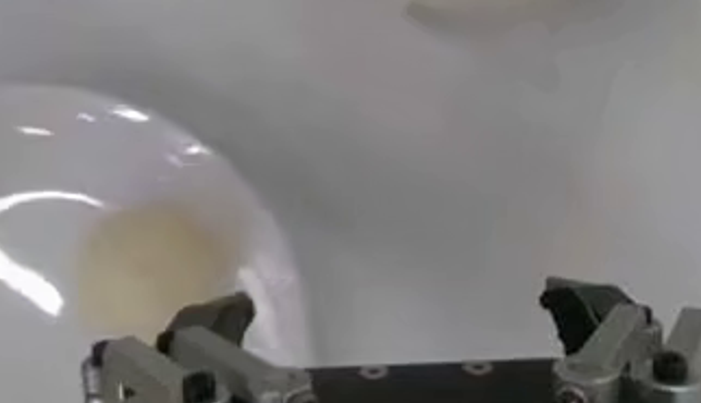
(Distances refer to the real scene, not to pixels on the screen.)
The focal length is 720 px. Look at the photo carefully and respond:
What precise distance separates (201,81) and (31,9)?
10.9 centimetres

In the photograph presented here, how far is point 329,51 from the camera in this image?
1.519ft

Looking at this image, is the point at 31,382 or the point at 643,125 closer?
the point at 31,382

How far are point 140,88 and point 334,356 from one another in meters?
0.207

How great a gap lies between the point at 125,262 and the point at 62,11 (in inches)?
6.17

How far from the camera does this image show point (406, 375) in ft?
0.540

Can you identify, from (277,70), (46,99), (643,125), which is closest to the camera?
(46,99)

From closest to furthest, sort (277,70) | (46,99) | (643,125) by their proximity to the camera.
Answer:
1. (46,99)
2. (277,70)
3. (643,125)

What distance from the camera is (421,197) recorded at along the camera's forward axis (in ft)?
1.564

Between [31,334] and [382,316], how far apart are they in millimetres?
211

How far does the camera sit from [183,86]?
445 mm

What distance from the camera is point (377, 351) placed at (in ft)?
1.551

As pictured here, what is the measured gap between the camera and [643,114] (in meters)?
0.506

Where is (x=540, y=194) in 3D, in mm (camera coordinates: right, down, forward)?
(131, -5, 493)

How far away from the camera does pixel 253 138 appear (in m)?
0.455

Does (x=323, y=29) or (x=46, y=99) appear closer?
(x=46, y=99)

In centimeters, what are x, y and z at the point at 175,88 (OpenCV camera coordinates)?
(-10.9, -7.1, 44.4)

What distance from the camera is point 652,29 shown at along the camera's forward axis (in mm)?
506

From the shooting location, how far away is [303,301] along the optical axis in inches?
17.68

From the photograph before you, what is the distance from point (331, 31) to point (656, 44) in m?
0.238

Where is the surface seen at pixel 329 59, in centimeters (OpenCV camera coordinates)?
(-1.4, -9.3, 46.3)

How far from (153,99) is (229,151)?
57 millimetres

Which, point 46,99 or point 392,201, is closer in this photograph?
point 46,99
